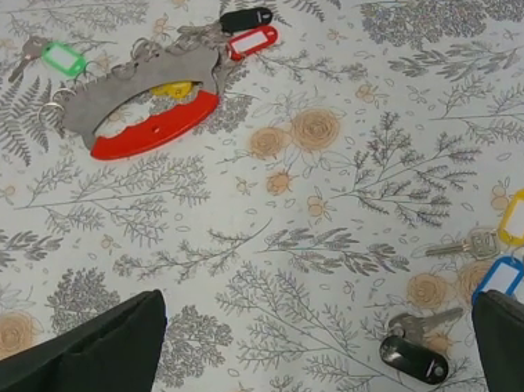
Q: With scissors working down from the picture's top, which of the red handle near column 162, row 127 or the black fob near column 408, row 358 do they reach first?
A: the red handle
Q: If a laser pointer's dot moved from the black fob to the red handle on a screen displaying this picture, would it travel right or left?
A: left
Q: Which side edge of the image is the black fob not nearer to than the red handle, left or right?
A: left
